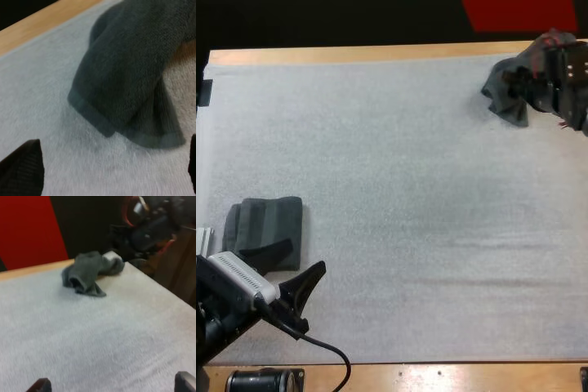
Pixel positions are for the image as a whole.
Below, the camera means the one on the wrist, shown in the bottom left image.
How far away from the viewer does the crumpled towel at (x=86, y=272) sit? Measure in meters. Approx. 0.476 m.
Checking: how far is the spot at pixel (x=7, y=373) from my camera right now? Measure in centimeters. Approx. 33.6 cm.
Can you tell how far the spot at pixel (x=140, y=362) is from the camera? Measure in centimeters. Approx. 38.3 cm.
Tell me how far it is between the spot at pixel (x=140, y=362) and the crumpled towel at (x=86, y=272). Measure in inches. Approx. 7.6 in.
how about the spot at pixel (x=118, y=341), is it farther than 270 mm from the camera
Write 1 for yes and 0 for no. 1
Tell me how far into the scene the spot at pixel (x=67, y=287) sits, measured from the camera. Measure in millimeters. Approx. 500 mm.
